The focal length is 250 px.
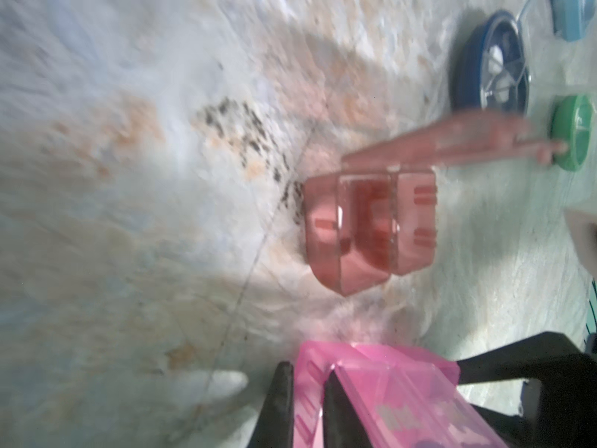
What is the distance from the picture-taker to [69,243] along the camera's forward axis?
6.3cm

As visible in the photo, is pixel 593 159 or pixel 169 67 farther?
pixel 593 159

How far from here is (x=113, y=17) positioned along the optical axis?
0.063 m

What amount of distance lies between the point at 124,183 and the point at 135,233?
0.012 m

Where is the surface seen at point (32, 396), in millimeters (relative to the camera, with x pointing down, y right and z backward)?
(39, -64, -62)

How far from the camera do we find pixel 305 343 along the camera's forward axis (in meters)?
0.102

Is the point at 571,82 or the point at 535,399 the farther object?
the point at 571,82

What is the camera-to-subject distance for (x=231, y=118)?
8.0 cm

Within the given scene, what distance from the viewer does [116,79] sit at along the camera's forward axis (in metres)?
0.065

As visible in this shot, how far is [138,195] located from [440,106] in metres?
0.150

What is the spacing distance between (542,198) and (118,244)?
1.128 feet

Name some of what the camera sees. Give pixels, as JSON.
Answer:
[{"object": "pink pillbox", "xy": [378, 373]}]

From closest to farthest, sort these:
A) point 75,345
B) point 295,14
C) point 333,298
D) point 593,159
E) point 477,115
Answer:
point 75,345, point 295,14, point 333,298, point 477,115, point 593,159

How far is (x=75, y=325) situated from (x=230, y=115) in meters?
0.067

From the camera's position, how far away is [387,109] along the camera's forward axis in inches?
4.56

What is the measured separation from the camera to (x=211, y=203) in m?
0.079

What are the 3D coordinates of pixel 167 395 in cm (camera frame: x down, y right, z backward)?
(4.9, -4.0, -7.7)

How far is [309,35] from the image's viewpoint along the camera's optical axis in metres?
0.092
